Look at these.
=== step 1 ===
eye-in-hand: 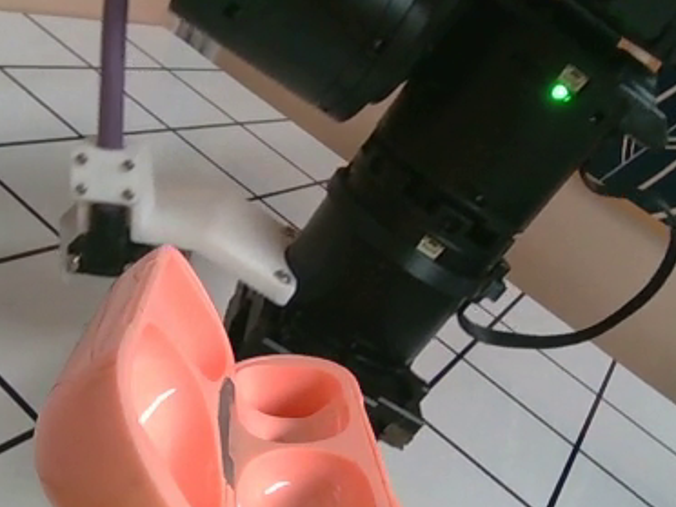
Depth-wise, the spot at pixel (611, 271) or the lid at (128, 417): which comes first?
the lid at (128, 417)

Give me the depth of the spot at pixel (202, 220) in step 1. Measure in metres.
0.218 m

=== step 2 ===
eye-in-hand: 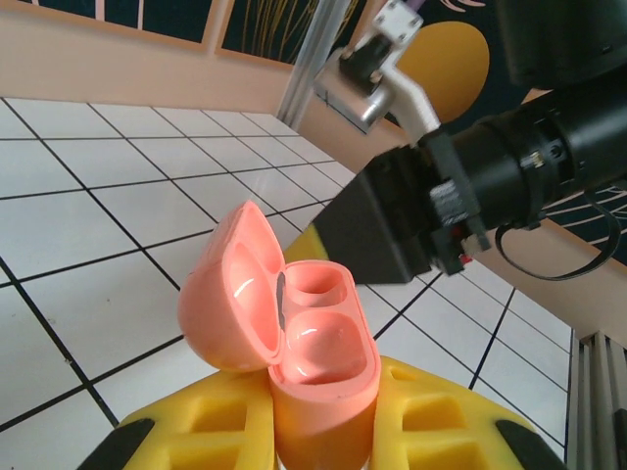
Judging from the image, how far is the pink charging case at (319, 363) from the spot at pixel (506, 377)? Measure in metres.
0.432 m

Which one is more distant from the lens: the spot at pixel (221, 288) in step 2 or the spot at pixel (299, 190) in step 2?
the spot at pixel (299, 190) in step 2

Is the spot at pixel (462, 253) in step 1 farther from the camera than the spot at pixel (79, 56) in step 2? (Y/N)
N

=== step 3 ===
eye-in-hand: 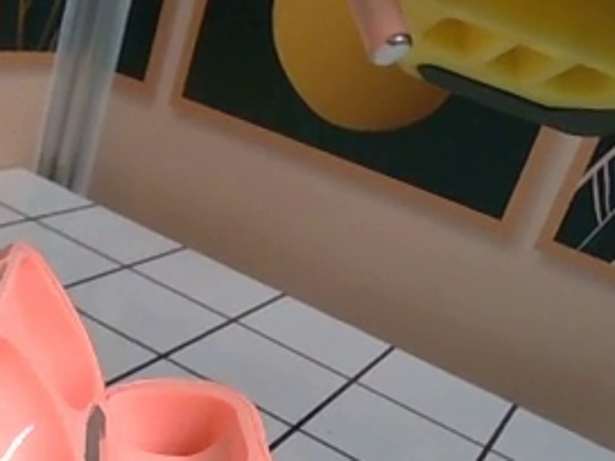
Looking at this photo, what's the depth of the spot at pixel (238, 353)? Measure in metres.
0.618 m

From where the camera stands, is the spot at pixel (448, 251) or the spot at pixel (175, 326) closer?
the spot at pixel (175, 326)

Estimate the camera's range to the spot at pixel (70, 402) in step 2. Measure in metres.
0.227 m

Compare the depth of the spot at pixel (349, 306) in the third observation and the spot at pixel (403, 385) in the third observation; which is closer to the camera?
the spot at pixel (403, 385) in the third observation

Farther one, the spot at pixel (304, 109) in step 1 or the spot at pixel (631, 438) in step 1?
the spot at pixel (304, 109) in step 1

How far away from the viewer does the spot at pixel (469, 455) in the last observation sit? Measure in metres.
0.589 m

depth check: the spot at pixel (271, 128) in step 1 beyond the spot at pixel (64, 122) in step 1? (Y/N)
Y

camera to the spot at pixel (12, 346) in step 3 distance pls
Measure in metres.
0.082 m

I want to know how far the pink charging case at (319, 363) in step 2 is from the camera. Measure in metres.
0.078 m

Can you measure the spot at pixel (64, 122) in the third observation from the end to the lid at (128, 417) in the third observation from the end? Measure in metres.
0.506 m

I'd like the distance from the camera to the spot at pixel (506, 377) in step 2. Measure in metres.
0.428 m

